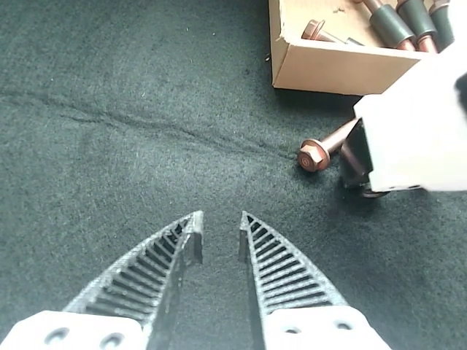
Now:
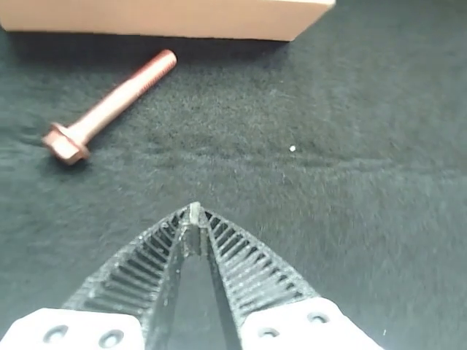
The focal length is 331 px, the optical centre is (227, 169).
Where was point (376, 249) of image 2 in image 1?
out of view
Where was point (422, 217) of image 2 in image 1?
out of view
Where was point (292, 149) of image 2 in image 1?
out of view
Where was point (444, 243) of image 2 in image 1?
out of view
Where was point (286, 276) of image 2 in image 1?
on the gripper
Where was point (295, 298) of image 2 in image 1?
on the gripper
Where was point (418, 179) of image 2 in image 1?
out of view
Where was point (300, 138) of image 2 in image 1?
out of view
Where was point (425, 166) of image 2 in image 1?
out of view
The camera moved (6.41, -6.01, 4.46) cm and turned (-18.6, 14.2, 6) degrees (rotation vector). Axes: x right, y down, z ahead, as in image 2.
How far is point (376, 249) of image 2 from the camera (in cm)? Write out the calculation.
Same point in image 1: out of view, so can't triangulate
Depth ~ 19.2 cm
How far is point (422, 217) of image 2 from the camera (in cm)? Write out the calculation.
Same point in image 1: out of view, so can't triangulate
Depth ~ 20.7 cm
